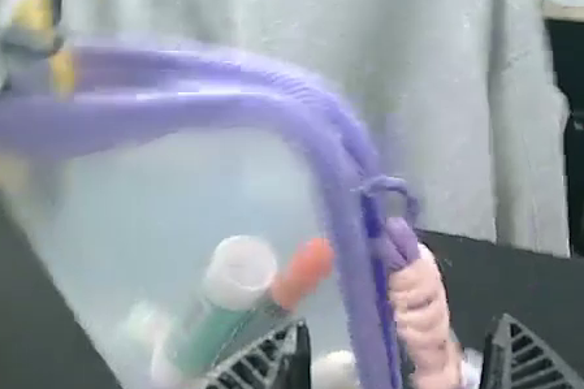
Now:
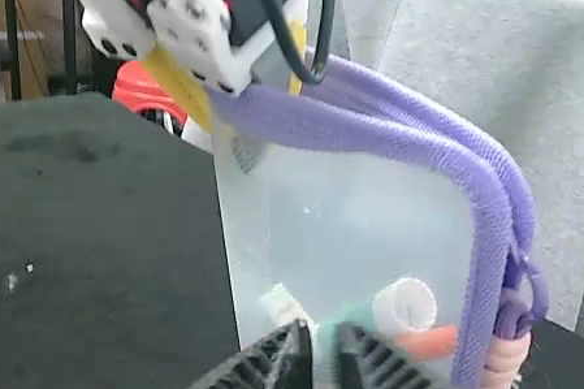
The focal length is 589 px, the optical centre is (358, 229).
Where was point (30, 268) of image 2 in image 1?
out of view
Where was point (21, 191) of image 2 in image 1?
out of view
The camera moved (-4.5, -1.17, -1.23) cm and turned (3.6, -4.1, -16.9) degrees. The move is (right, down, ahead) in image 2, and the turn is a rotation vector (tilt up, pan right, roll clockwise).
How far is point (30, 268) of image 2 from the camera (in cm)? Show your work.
In image 1: out of view, so can't triangulate
Estimated depth: about 39.2 cm
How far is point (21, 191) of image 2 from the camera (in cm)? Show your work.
In image 1: out of view, so can't triangulate
Estimated depth: about 46.6 cm
